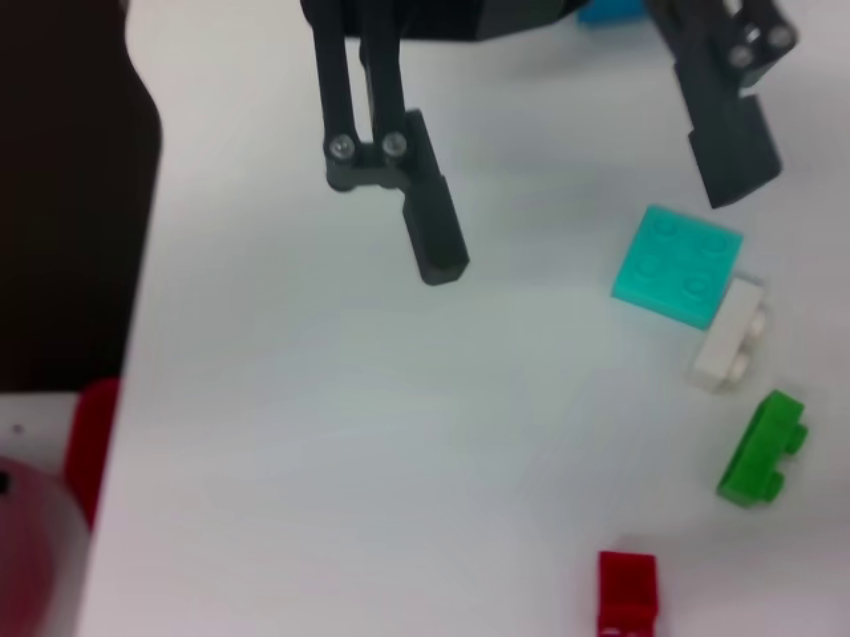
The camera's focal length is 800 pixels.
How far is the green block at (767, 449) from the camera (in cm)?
23.1
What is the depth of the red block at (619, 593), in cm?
21.3
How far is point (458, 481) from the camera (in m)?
0.25
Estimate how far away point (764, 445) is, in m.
0.23
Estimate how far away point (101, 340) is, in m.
0.77
